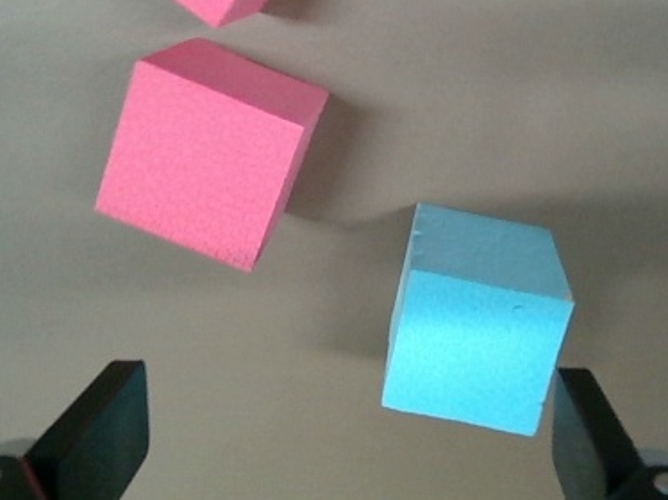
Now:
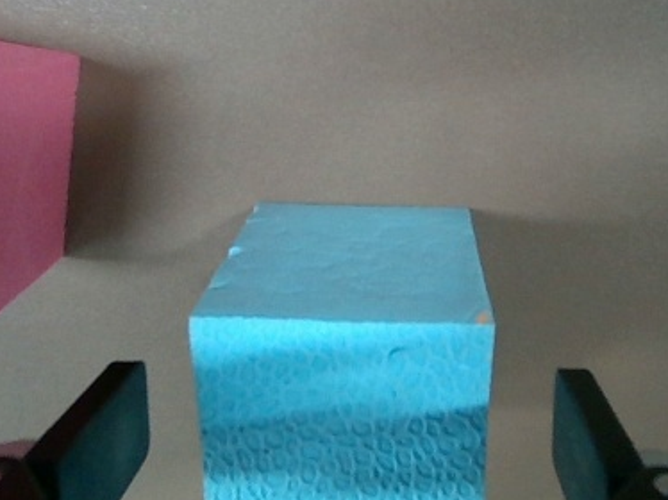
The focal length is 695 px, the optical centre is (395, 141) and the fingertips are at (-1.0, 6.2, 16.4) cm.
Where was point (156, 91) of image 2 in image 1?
[367, 117]
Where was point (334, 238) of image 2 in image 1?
[474, 235]
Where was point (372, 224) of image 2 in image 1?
[494, 229]
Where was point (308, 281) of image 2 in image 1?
[467, 260]
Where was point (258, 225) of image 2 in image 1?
[424, 218]
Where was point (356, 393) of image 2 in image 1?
[489, 326]
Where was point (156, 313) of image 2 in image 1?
[341, 259]
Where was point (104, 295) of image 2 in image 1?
[309, 241]
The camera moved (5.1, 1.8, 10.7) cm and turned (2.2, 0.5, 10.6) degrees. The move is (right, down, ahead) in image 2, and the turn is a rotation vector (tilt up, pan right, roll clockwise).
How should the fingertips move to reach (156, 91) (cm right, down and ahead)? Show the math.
Same point in image 1: (367, 117)
Lens distortion: small
With the camera's turn undone = (367, 117) rotated by (-2.2, -0.5, -10.6) degrees = (359, 150)
Shift in x = 359 - 156 = 203 px
Pixels from centre = 359 - 395 = -36 px
Depth = (focal length * move right - pixels from centre * move ahead) / shift = (695 * 5.1 - (-36) * 10.7) / 203 = (3544.5 - (-385.2)) / 203 = 3929.7 / 203 = 19.4 cm
Right of the camera = (x - centre x) * depth / focal length = (156 - 395) * 19.4 / 695 = -6.7 cm
Down from the camera = (y - centre y) * depth / focal length = (91 - 141) * 19.4 / 695 = -1.4 cm
From the fingertips = (right, down, depth) - fingertips = (-6.7, -1.4, 19.4) - (-1.0, 6.2, 16.4) = (-5.7, -7.6, 3.0) cm
Between the fingers? no
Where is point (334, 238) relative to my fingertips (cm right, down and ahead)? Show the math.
Same point in image 1: (474, 235)
Lens distortion: small
With the camera's turn undone = (474, 235) rotated by (-2.2, -0.5, -10.6) degrees = (487, 246)
Shift in x = 487 - 334 = 153 px
Pixels from centre = 487 - 395 = 92 px
Depth = (focal length * move right - pixels from centre * move ahead) / shift = (695 * 5.1 - 92 * 10.7) / 153 = (3544.5 - 984.4) / 153 = 2560.1 / 153 = 16.7 cm
Right of the camera = (x - centre x) * depth / focal length = (334 - 395) * 16.7 / 695 = -1.5 cm
Down from the camera = (y - centre y) * depth / focal length = (238 - 141) * 16.7 / 695 = 2.3 cm
From the fingertips = (right, down, depth) - fingertips = (-1.5, 2.3, 16.7) - (-1.0, 6.2, 16.4) = (-0.5, -3.9, 0.3) cm
Between the fingers? no
